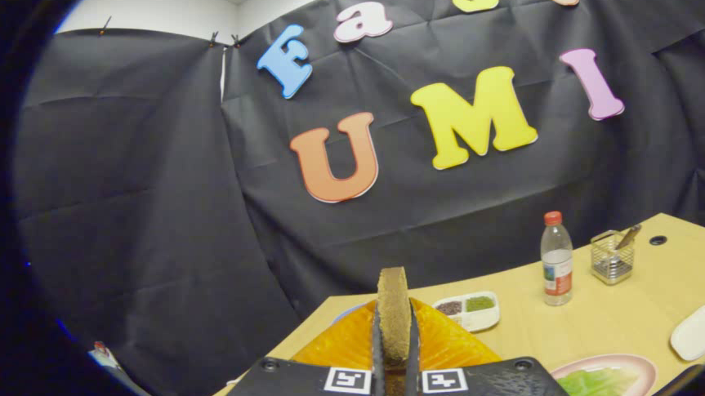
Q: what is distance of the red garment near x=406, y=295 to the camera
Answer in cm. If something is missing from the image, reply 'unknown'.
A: unknown
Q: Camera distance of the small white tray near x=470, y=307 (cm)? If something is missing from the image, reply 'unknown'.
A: approx. 50.6 cm
